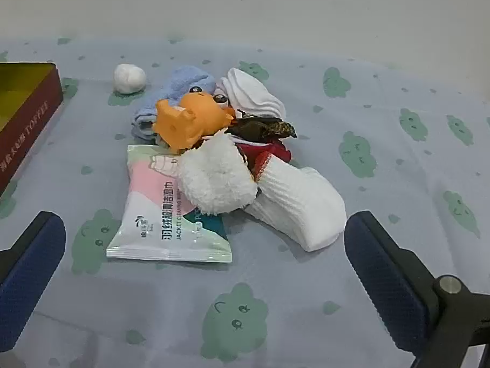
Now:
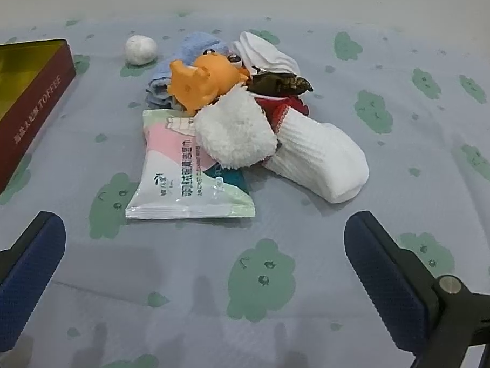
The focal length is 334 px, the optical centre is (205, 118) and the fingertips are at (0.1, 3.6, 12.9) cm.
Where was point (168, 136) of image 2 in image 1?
[150, 177]
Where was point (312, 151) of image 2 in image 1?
[291, 201]
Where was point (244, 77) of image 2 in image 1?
[230, 118]
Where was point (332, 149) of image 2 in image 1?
[312, 199]
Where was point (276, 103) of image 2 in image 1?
[259, 149]
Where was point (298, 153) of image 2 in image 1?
[277, 202]
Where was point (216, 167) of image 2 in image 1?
[195, 212]
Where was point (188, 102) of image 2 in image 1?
[172, 141]
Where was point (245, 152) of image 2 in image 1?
[225, 201]
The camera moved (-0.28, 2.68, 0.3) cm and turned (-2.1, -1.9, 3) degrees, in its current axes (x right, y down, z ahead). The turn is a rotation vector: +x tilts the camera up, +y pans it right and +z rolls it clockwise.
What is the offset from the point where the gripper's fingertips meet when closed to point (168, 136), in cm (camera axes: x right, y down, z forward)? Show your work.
In image 1: (150, 177)
Lens distortion: small
Corrected for the turn = (150, 177) rotated by (2.1, 1.9, -3) degrees = (164, 167)
Parallax in y = 167 − 136 = 31 px
Pixels from centre = 167 − 118 = 49 px
Depth = (focal length × move down − pixels from centre × move ahead) ÷ parallax = (334 × 2.68 − 49 × 0.3) ÷ 31 = (895.12 − 14.7) ÷ 31 = 880.42 ÷ 31 = 28.4 cm
Right of the camera = (x − centre x) × depth ÷ focal length = (168 − 205) × 28.4 ÷ 334 = -3.1 cm
Down from the camera = (y − centre y) × depth ÷ focal length = (136 − 118) × 28.4 ÷ 334 = 1.5 cm
From the fingertips = (right, down, depth) − fingertips = (-3.1, 1.5, 28.4) − (0.1, 3.6, 12.9) = (-3.2, -2.1, 15.5) cm
Would the fingertips close on that exact spot? no
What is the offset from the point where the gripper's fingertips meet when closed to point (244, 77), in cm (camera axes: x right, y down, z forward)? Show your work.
In image 1: (230, 118)
Lens distortion: small
Corrected for the turn = (230, 118) rotated by (2.1, 1.9, -3) degrees = (241, 104)
Parallax in y = 104 − 77 = 27 px
Pixels from centre = 104 − 118 = -14 px
Depth = (focal length × move down − pixels from centre × move ahead) ÷ parallax = (334 × 2.68 − (-14) × 0.3) ÷ 27 = (895.12 − (-4.2)) ÷ 27 = 899.32 ÷ 27 = 33.3 cm
Right of the camera = (x − centre x) × depth ÷ focal length = (244 − 205) × 33.3 ÷ 334 = 3.9 cm
Down from the camera = (y − centre y) × depth ÷ focal length = (77 − 118) × 33.3 ÷ 334 = -4.1 cm
From the fingertips = (right, down, depth) − fingertips = (3.9, -4.1, 33.3) − (0.1, 3.6, 12.9) = (3.8, -7.7, 20.4) cm
Would the fingertips close on that exact spot? no
